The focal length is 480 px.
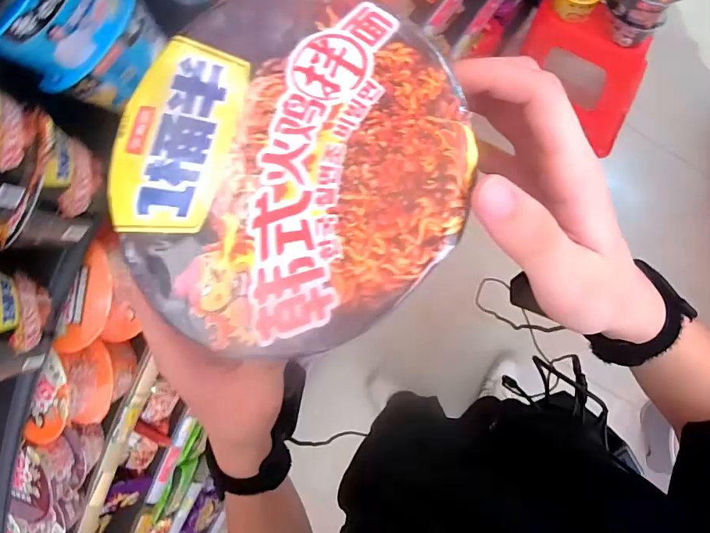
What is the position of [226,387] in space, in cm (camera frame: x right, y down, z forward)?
(-6.6, 6.0, 23.3)

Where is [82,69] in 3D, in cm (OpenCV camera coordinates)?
(-25.2, -17.3, 35.5)

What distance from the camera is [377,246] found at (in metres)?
0.163

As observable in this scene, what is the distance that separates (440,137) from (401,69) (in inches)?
1.16

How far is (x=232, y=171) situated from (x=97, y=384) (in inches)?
22.66

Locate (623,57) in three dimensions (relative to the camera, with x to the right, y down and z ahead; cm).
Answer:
(64.4, -53.1, 97.3)

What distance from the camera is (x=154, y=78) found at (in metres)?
0.183

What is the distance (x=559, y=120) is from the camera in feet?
0.527

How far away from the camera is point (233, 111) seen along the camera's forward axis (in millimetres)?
177

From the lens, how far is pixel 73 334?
0.512 meters

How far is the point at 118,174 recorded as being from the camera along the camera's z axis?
7.36 inches

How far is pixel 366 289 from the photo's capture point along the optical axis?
16.3 cm

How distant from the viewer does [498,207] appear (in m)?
0.150

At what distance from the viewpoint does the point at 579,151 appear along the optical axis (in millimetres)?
162
